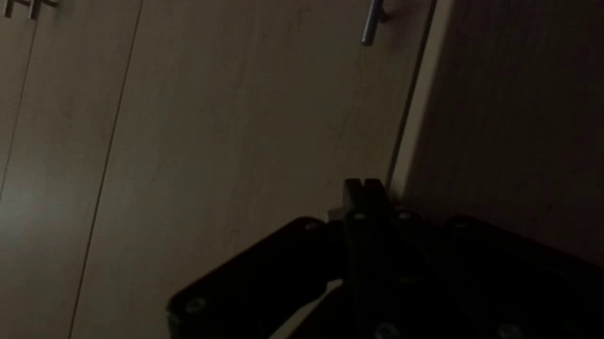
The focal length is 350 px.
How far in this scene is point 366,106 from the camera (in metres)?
0.342

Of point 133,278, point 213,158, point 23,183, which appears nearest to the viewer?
point 213,158

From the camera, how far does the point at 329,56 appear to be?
363 mm

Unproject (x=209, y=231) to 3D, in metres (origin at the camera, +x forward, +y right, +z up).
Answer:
(0.415, -0.114, -0.074)

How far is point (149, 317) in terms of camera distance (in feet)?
1.473

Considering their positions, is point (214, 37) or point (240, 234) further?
point (214, 37)

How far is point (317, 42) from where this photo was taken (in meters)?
0.370

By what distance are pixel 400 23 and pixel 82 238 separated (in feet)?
1.730

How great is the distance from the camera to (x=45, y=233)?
1.854 ft

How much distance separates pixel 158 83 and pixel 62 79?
0.735 ft

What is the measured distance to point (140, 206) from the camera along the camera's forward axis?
0.470 metres

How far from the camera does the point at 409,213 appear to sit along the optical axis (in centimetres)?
13.1

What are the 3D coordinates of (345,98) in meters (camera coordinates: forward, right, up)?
(0.352, 0.042, 0.073)

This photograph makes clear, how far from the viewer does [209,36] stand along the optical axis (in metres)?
0.434

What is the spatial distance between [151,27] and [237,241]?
32.6 centimetres

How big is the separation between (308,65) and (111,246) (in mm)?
377

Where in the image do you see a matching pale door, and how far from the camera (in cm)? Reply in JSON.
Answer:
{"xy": [264, 118], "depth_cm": 39.1}

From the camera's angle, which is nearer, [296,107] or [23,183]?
[296,107]
